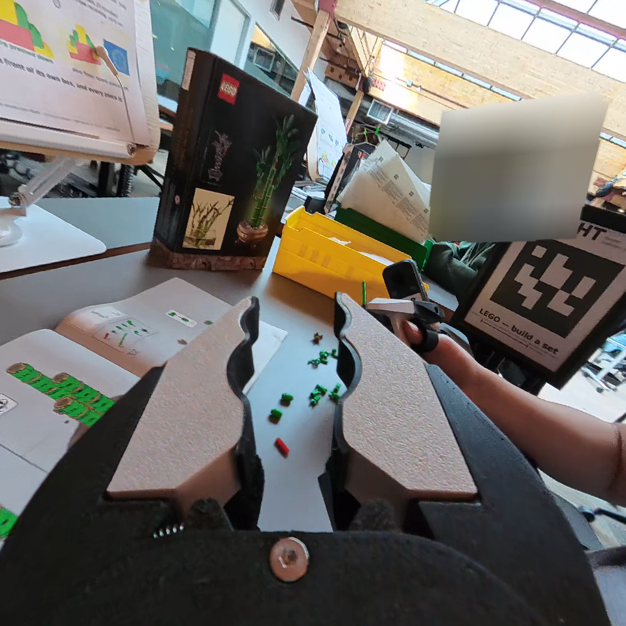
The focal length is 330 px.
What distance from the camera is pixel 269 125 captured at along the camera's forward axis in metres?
0.466

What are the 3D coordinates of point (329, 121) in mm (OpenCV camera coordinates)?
(66, -837, 1505)

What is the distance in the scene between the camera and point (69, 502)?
0.058 m

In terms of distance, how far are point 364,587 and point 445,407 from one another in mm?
46

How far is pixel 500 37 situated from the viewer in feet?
17.113

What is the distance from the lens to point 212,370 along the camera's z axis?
90mm

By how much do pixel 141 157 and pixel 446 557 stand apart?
49.3 cm

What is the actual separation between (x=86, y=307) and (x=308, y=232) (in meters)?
0.364

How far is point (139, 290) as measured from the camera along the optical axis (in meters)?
0.395

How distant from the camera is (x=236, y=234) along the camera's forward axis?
527 mm

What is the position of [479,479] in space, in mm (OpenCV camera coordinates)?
(32, 33, 65)

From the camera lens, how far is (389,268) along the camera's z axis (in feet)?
1.497

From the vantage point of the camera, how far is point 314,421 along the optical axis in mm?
329

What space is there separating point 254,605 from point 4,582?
0.131 feet

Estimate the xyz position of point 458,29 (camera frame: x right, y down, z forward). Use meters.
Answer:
(2.147, -4.220, 5.288)

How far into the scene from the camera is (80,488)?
60mm

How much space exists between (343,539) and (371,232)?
0.945 metres

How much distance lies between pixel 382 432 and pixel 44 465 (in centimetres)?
22.4
